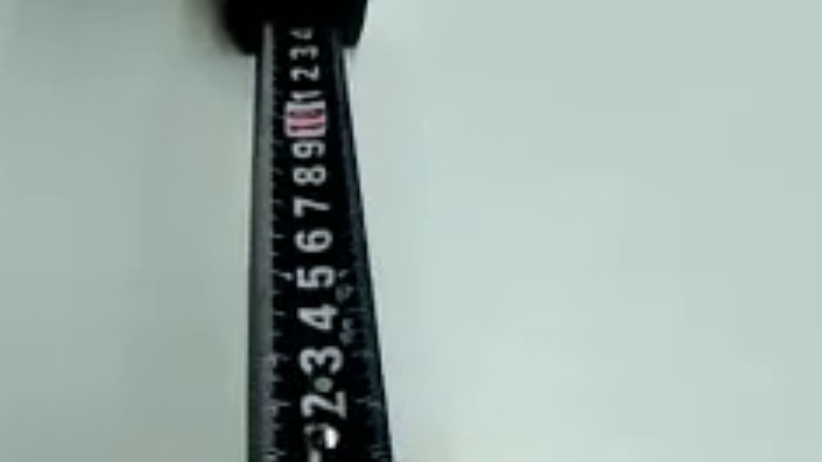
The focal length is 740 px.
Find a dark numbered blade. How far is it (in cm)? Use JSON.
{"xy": [320, 460], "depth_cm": 11.8}
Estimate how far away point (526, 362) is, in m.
0.144
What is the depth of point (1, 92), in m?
0.214
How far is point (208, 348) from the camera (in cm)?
14.8
